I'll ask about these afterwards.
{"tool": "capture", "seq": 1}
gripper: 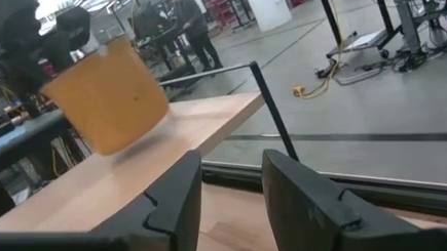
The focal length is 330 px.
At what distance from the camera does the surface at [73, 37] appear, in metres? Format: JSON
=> {"result_m": 0.42}
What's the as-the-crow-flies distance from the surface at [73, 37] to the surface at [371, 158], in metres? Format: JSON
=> {"result_m": 1.72}
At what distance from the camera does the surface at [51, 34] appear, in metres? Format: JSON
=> {"result_m": 0.41}
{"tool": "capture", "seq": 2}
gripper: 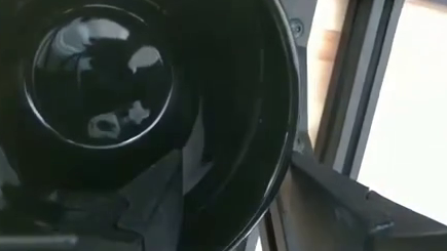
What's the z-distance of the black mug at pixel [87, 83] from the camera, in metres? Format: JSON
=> {"result_m": 0.14}
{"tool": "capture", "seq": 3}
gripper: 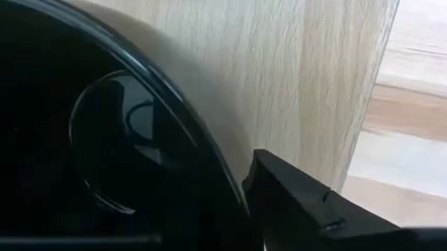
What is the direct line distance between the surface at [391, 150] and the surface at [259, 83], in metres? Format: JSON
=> {"result_m": 0.19}
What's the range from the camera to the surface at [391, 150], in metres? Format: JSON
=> {"result_m": 0.27}
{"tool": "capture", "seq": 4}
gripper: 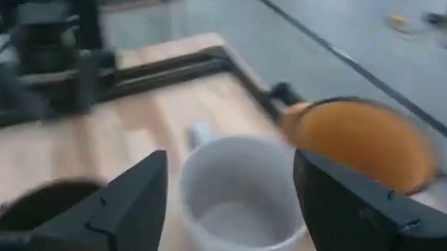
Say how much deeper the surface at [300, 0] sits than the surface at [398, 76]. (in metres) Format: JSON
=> {"result_m": 0.71}
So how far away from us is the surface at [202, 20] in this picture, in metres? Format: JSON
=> {"result_m": 2.60}
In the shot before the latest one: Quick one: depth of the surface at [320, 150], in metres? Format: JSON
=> {"result_m": 0.14}
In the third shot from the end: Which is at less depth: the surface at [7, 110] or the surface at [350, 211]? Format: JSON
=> {"result": "surface at [350, 211]"}
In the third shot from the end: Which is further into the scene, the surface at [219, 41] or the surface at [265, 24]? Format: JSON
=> {"result": "surface at [219, 41]"}
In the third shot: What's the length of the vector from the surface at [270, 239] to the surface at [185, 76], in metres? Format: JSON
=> {"result_m": 0.07}
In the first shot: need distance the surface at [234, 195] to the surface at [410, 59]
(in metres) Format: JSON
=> {"result_m": 2.61}
